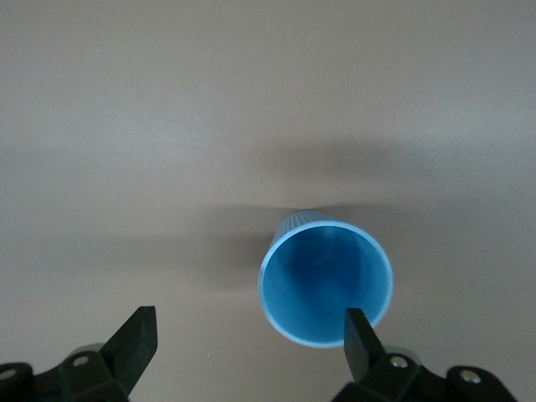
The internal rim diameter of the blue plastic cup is 3.1 inches.
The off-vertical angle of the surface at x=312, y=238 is 89°.
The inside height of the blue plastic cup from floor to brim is 4.2 inches.
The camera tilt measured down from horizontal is 80°.
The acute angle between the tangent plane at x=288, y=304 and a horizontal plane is 84°.
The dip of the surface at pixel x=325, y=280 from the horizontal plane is 83°.
